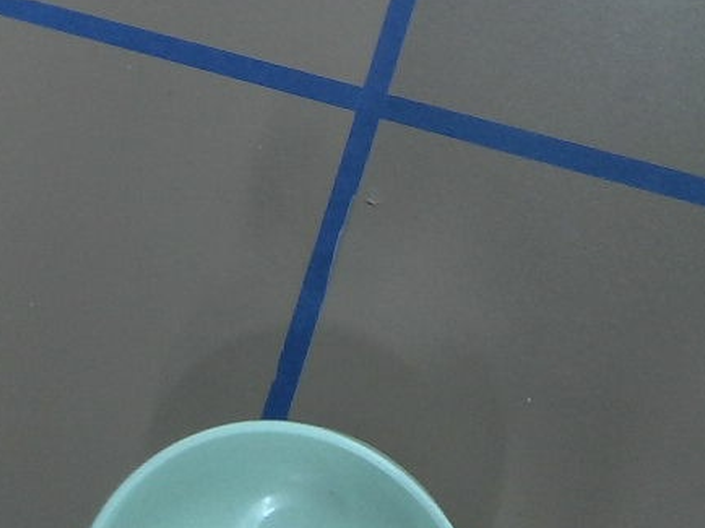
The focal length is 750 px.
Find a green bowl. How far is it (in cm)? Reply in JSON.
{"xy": [249, 507], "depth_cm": 28.0}
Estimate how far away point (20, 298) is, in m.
0.32
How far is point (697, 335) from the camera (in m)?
0.27
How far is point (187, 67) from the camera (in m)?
0.31
